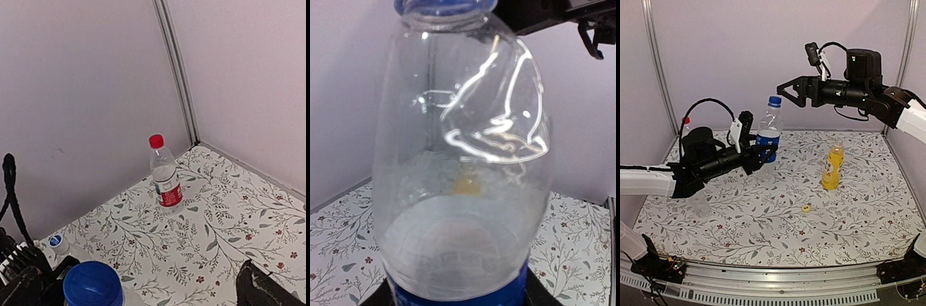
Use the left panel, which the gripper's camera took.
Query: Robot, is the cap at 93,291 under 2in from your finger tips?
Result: yep
